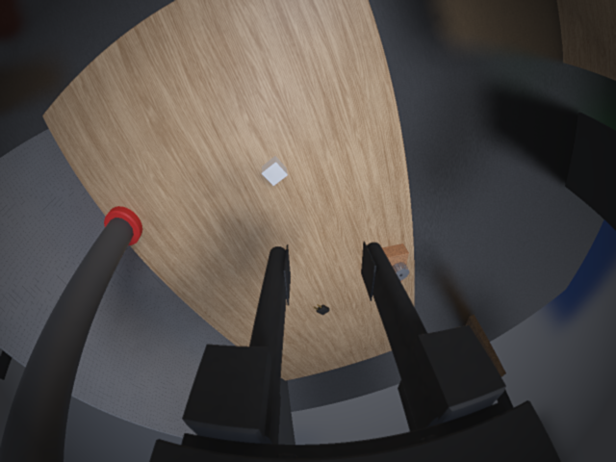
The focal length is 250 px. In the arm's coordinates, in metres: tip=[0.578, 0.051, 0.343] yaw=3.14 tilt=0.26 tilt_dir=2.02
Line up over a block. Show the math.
Block: at (274, 170)
Spot straight below the gripper: (288, 129)
Offset right in the image ≈ -0.028 m
Offset up in the image ≈ -0.059 m
Image right, in the arm's axes = (cos(yaw), sin(yaw)) = (cos(3.14), sin(3.14)) = (-1.000, 0.002)
Image up, in the arm's axes = (-sin(yaw), cos(yaw)) = (-0.002, -1.000)
Move = offset right * image right + offset up * image up = -0.028 * (-1.000, 0.002) + (-0.059) * (-0.002, -1.000) = (0.028, 0.059) m
Target = tip + move = (0.578, 0.051) + (0.028, 0.059) = (0.606, 0.110) m
Distance to move = sqrt(0.028^2 + 0.059^2) = 0.065 m
Already lined up (within 0.02 m)? 0.065 >= 0.02, so no
